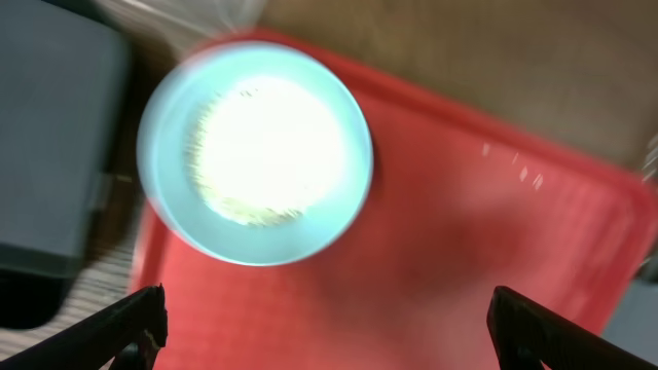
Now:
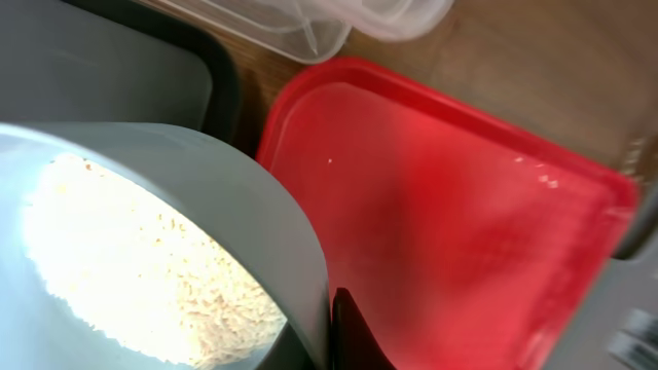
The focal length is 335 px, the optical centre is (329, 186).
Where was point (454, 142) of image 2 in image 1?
[398, 124]
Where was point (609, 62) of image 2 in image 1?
[592, 41]
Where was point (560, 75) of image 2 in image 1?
[528, 55]
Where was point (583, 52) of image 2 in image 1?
[554, 30]
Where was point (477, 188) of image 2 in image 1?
[435, 179]
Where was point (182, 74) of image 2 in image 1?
[101, 47]
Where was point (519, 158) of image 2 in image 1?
[485, 148]
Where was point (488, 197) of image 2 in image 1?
[451, 191]
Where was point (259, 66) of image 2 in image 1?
[174, 40]
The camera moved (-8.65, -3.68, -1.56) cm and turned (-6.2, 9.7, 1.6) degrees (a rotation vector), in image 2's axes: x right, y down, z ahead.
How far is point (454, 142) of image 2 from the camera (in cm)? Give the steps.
Same point in image 1: (398, 124)
Lens distortion: small
Corrected for the turn = (398, 124) rotated by (6.2, -9.7, -1.6) degrees = (339, 86)
Disparity in x = 339 − 454 = -115 px
Pixels from centre = 339 − 329 = 10 px
Depth = (focal length × move right − pixels from centre × move ahead) / disparity = (335 × (-8.65) − 10 × (-1.56)) / (-115) = (-2897.75 − (-15.6)) / (-115) = -2882.15 / (-115) = 25.1 cm
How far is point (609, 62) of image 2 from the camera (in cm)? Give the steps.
Same point in image 1: (592, 41)
Lens distortion: small
Corrected for the turn = (592, 41) rotated by (6.2, -9.7, -1.6) degrees = (517, 8)
Disparity in x = 517 − 609 = -92 px
Pixels from centre = 517 − 329 = 188 px
Depth = (focal length × move right − pixels from centre × move ahead) / disparity = (335 × (-8.65) − 188 × (-1.56)) / (-92) = (-2897.75 − (-293.28)) / (-92) = -2604.47 / (-92) = 28.3 cm
